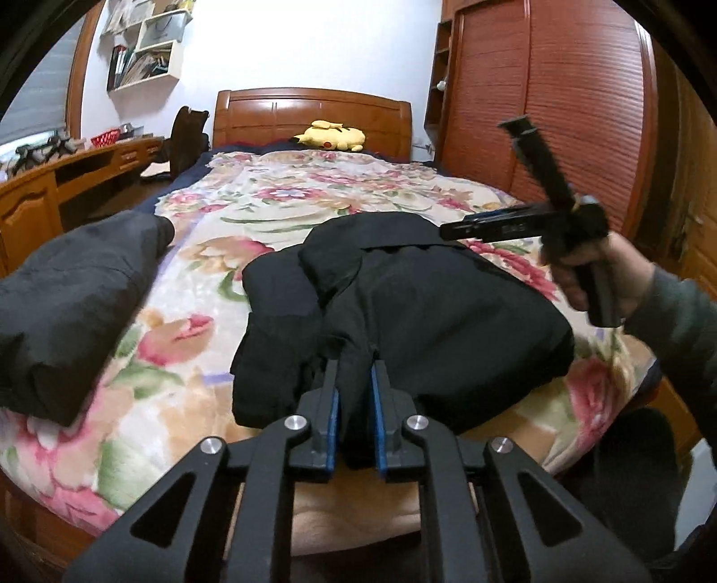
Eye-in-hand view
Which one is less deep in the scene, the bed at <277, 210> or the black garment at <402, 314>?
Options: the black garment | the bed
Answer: the black garment
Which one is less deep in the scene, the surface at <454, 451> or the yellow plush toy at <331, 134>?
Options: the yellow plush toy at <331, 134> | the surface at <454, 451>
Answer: the surface at <454, 451>
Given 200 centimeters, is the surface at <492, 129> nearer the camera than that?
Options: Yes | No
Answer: Yes
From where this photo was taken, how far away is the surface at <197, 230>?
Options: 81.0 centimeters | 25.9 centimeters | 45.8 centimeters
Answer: 45.8 centimeters
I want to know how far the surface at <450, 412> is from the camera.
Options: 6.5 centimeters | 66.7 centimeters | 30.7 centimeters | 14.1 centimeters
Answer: 14.1 centimeters
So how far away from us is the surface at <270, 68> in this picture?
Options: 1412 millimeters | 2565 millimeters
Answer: 1412 millimeters
